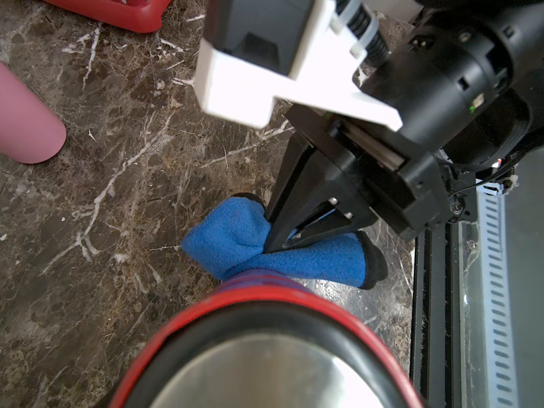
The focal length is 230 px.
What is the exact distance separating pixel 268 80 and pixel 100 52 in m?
0.37

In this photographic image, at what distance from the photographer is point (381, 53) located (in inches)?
4.60

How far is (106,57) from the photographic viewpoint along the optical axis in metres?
0.31

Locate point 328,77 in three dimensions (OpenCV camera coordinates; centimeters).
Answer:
(2.5, -5.4, 10.6)

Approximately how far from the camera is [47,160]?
258 mm

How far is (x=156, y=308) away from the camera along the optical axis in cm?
23.5

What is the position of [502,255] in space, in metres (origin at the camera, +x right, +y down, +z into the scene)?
(0.317, 0.066, 0.332)

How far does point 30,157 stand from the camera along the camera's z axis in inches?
9.51

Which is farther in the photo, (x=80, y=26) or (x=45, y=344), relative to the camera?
(x=80, y=26)

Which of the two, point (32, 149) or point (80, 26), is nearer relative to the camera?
point (32, 149)

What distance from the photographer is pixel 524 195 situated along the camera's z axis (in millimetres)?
372

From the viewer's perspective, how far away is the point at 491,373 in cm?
27.9

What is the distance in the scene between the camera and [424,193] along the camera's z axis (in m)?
0.11

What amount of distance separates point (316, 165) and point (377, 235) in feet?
0.74

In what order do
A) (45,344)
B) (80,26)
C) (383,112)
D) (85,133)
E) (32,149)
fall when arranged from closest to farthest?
(383,112)
(45,344)
(32,149)
(85,133)
(80,26)

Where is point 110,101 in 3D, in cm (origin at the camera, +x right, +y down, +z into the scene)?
(-21.7, -12.9, 29.4)

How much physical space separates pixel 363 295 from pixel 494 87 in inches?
8.96

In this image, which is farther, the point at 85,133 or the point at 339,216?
the point at 85,133

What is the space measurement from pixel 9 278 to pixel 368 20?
361 millimetres

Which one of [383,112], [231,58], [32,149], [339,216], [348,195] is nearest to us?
[231,58]

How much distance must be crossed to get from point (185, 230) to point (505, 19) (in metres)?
0.28

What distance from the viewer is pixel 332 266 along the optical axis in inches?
6.15
